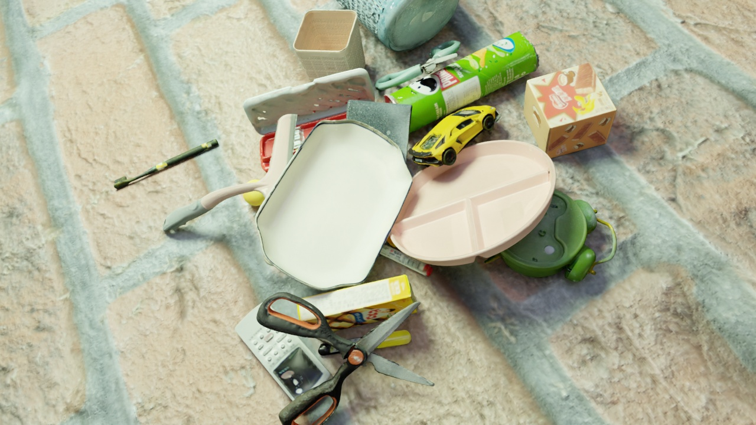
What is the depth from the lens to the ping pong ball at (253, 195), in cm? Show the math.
Edge pixels: (253, 179), (253, 206)
Real size across the line of sight ≈ 4.2 cm
Size in the image = 206 − 179 = 27 px
Focal length ≈ 540 px
Depth = focal length × real size / size in the image = 540 × 4.2 / 27 = 84.0 cm
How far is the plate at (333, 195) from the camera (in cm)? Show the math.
Edge pixels: (379, 131), (294, 278)
Real size across the line of sight ≈ 22.8 cm
Size in the image = √((379 − 294)² + (278 − 131)²) = 170 px
Depth = focal length × real size / size in the image = 540 × 22.8 / 170 = 72.4 cm
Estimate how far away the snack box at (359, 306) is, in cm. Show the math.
Edge pixels: (305, 299), (407, 276)
Real size across the line of sight ≈ 13.3 cm
Size in the image = √((407 − 305)² + (299 − 276)²) = 105 px
Depth = focal length × real size / size in the image = 540 × 13.3 / 105 = 68.4 cm
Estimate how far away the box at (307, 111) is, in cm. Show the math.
Edge pixels: (254, 128), (375, 91)
Real size across the line of sight ≈ 19.6 cm
Size in the image = √((375 − 254)² + (128 − 91)²) = 127 px
Depth = focal length × real size / size in the image = 540 × 19.6 / 127 = 83.3 cm
